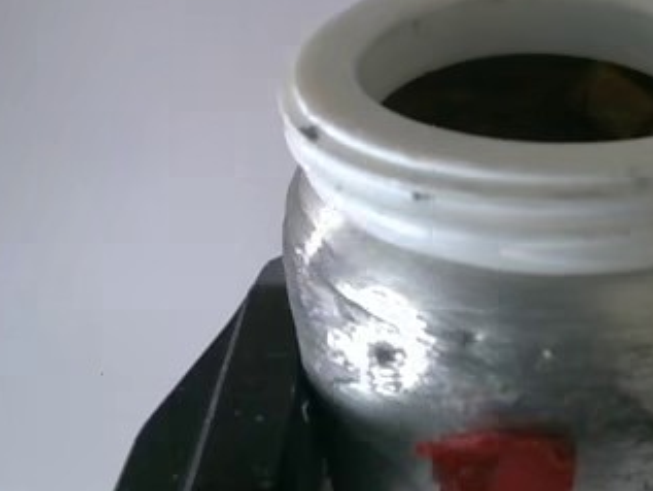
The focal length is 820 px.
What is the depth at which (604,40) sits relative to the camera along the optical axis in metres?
0.07

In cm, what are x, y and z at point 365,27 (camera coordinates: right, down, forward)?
(0.3, -1.8, 6.5)

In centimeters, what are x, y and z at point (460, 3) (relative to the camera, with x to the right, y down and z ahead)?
(1.1, -2.0, 6.6)

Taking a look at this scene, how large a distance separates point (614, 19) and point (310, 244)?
0.03m

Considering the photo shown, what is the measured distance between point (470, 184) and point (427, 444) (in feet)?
0.07

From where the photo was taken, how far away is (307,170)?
0.06m

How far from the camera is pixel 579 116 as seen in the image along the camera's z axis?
6.9cm

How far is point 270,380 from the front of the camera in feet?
0.23

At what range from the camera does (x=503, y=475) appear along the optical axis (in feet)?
0.20

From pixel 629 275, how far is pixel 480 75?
24 millimetres

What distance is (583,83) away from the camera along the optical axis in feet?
0.22

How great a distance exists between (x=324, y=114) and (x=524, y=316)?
0.02 meters

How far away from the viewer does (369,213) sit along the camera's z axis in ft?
0.19

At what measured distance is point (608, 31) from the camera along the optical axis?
65 millimetres

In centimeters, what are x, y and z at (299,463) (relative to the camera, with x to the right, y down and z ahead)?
(-0.2, 1.8, 6.8)

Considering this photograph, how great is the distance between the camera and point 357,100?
2.36 inches
